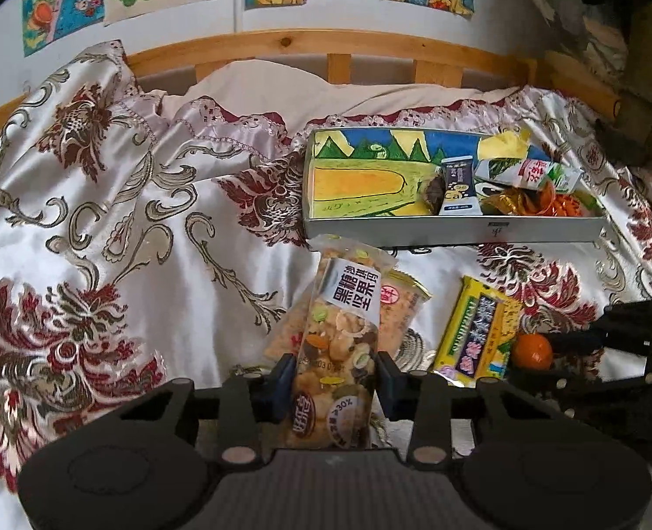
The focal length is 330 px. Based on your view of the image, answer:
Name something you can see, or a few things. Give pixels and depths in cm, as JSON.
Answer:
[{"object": "nut bar packet", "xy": [339, 328], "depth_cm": 14.2}]

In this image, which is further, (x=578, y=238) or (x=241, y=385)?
(x=578, y=238)

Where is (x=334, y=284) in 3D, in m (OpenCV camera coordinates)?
(0.004, 0.010, 0.158)

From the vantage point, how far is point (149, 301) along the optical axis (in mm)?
208

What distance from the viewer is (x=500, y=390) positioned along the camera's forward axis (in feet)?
0.268

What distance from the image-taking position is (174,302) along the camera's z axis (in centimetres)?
20.5

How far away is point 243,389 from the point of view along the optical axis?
8.9 centimetres

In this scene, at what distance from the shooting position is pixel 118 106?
370mm

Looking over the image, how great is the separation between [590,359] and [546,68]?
767 millimetres

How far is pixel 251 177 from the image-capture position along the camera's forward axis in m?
0.339

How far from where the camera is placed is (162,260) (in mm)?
222

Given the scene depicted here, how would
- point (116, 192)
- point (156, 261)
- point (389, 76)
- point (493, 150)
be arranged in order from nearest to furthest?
point (156, 261) → point (116, 192) → point (493, 150) → point (389, 76)

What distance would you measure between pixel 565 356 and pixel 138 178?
457mm

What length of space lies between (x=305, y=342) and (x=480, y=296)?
0.159 m

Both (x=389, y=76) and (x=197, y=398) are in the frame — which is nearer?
(x=197, y=398)

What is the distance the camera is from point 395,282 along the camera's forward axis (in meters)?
0.224

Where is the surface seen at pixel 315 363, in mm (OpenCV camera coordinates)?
(-4, 41, 130)

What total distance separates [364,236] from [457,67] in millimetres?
572
